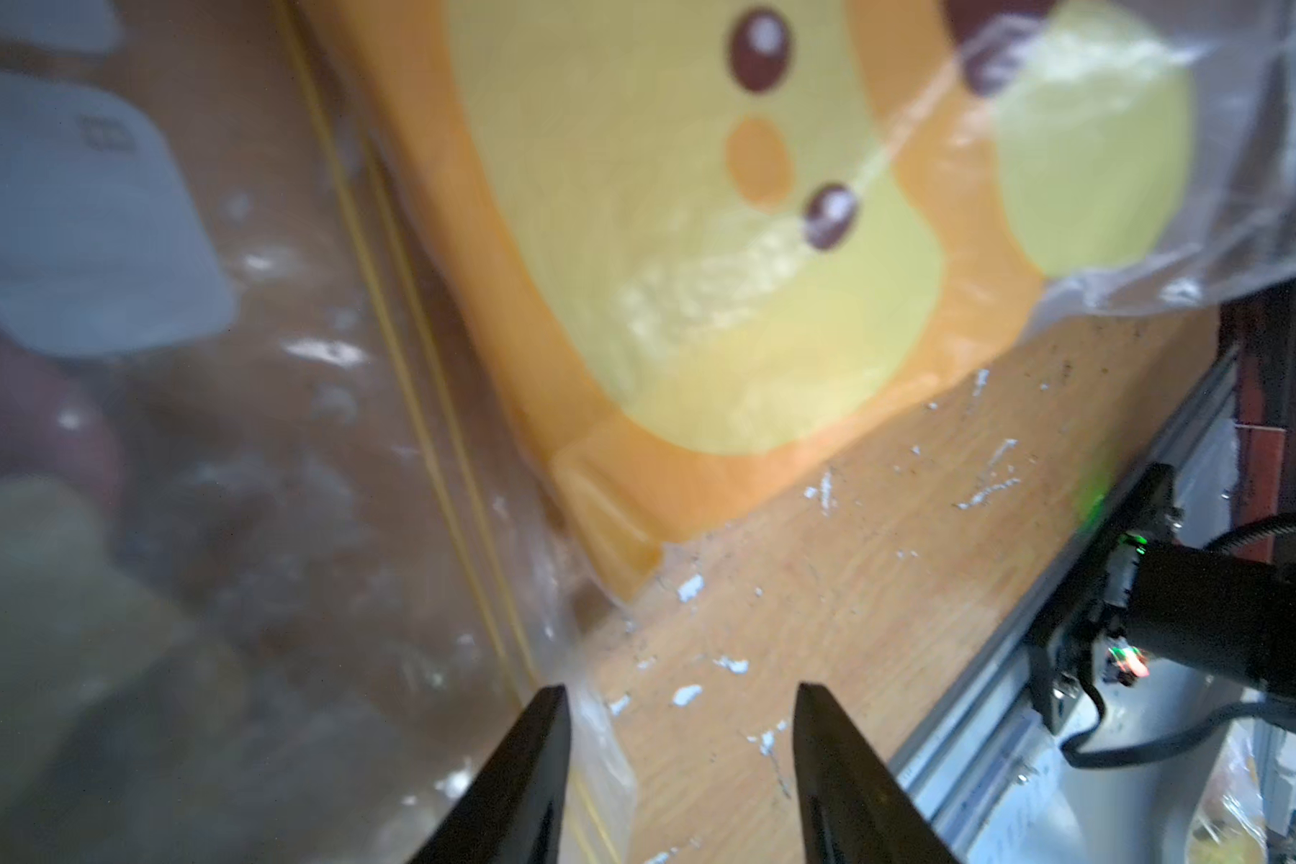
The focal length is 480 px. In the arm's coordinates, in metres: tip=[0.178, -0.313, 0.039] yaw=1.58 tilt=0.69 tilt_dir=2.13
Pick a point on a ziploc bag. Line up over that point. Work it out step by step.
Ziploc bag: pixel (269, 628)
Spot straight below the gripper: (602, 641)
Gap right in the picture: about -0.063 m
Gap up in the picture: about 0.022 m
Picture right, in the arm's axes = (cos(yaw), sin(yaw)) = (cos(1.58), sin(1.58)) = (-0.009, 1.000)
Picture up, in the arm's axes = (-sin(yaw), cos(yaw)) = (-1.000, -0.009)
Move = gap right * picture right + gap up * picture up = -0.063 * (-0.009, 1.000) + 0.022 * (-1.000, -0.009) = (-0.021, -0.063) m
New position = tip + move = (0.178, -0.313) + (-0.021, -0.063) = (0.157, -0.376) m
Length of the move = sqrt((-0.021)^2 + (-0.063)^2) = 0.066 m
Lined up before the move (within 0.02 m)? 0.066 >= 0.02, so no
